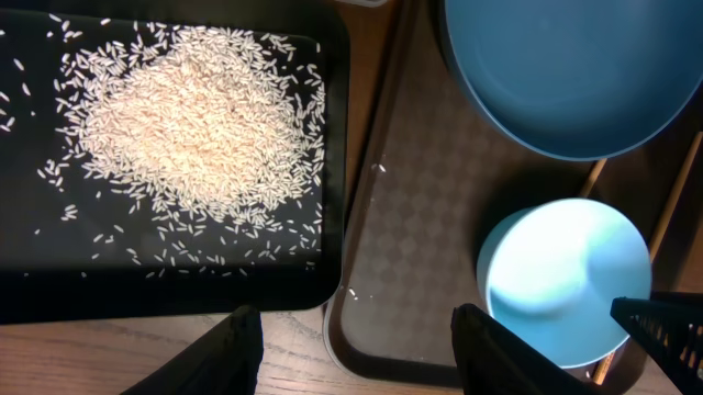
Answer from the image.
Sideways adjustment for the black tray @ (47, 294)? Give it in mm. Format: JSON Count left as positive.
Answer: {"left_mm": 194}
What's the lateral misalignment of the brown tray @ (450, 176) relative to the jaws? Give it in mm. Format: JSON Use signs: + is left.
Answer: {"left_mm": -74}
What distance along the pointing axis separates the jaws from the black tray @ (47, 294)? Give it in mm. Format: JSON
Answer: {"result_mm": 103}
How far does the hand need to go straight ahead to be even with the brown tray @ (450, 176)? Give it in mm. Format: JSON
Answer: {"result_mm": 180}
